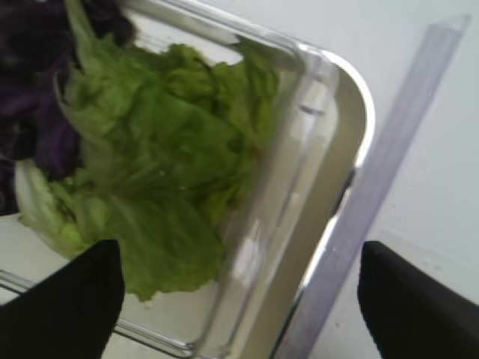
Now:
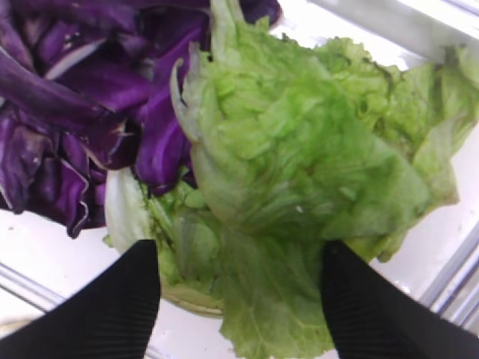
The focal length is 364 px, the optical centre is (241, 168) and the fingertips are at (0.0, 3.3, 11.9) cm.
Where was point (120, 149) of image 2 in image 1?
[18, 143]
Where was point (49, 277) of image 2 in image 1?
out of view
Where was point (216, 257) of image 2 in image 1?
[108, 221]
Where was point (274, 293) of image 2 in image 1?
[152, 241]
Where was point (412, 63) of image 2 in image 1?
[236, 59]
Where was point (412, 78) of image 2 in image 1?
[237, 71]
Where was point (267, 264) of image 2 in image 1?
[144, 219]
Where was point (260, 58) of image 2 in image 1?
[110, 63]
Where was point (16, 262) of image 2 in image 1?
out of view
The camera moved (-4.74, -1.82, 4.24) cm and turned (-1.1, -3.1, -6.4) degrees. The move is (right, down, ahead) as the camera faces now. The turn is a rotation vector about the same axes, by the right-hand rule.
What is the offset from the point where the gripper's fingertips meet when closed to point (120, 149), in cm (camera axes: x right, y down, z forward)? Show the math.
In image 1: (18, 143)
Lens distortion: small
With the camera's turn undone = (18, 143) rotated by (1.1, 3.1, 6.4) degrees = (48, 114)
Parallax in x = 48 - 120 = -72 px
Pixels from centre = 48 - 241 = -193 px
Depth = (focal length · move right - pixels from centre · move ahead) / parallax = (364 · (-4.74) - (-193) · 4.24) / (-72) = (-1725.36 - (-818.32)) / (-72) = -907.04 / (-72) = 12.6 cm
Right of the camera = (x - centre x) · depth / focal length = (120 - 241) · 12.6 / 364 = -4.2 cm
Down from the camera = (y - centre y) · depth / focal length = (149 - 168) · 12.6 / 364 = -0.7 cm
From the fingertips = (right, down, depth) - fingertips = (-4.2, -0.7, 12.6) - (0.0, 3.3, 11.9) = (-4.2, -4.0, 0.7) cm
Between the fingers? no
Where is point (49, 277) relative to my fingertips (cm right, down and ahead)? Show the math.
In image 1: out of view, so can't triangulate
Estimated depth ≈ 18.3 cm
Right of the camera = (x - centre x) · depth / focal length = (49 - 241) · 18.3 / 364 = -9.7 cm
Down from the camera = (y - centre y) · depth / focal length = (277 - 168) · 18.3 / 364 = 5.5 cm
From the fingertips = (right, down, depth) - fingertips = (-9.7, 5.5, 18.3) - (0.0, 3.3, 11.9) = (-9.7, 2.2, 6.4) cm
Between the fingers? no
